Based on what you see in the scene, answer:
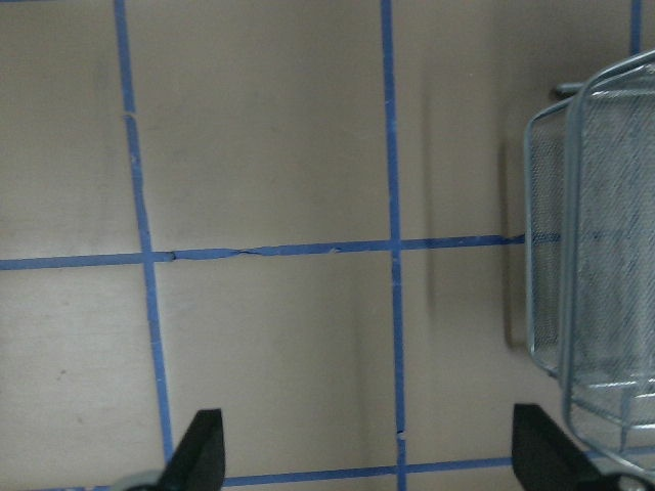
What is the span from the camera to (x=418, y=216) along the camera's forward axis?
1.515 feet

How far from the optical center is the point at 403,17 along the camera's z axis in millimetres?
434

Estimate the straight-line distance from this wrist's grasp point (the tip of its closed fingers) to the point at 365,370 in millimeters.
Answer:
331

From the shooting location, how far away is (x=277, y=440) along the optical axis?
0.490 m

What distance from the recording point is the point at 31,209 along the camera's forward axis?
44.3 centimetres

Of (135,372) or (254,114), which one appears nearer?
(254,114)

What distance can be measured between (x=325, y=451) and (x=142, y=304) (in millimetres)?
239

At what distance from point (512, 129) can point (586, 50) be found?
100 mm

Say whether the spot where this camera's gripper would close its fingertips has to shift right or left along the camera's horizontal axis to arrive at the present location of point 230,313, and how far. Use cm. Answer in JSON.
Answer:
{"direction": "left", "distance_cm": 10.9}

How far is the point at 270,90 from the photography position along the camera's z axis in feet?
1.437

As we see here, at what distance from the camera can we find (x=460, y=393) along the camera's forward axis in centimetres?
49.2

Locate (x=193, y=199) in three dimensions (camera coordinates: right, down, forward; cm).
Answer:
(-12.8, -4.3, 44.9)

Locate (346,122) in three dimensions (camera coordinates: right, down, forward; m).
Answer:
(0.016, -0.116, 0.445)

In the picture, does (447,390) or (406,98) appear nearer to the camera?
(406,98)

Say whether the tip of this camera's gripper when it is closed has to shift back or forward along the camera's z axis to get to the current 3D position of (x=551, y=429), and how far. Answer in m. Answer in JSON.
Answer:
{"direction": "back", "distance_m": 0.034}

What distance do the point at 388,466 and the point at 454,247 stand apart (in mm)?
242

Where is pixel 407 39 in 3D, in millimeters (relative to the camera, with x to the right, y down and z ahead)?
(72, -190, 437)

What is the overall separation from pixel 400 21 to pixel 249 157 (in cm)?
18.6

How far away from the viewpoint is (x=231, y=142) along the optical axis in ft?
1.454

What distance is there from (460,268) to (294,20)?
0.921 feet

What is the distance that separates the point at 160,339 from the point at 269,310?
0.111 m

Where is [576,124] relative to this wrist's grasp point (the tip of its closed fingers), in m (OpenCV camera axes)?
(0.159, -0.141, 0.168)

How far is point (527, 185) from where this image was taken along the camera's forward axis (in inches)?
17.86

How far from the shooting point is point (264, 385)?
0.480 m

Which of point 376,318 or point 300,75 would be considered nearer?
point 300,75
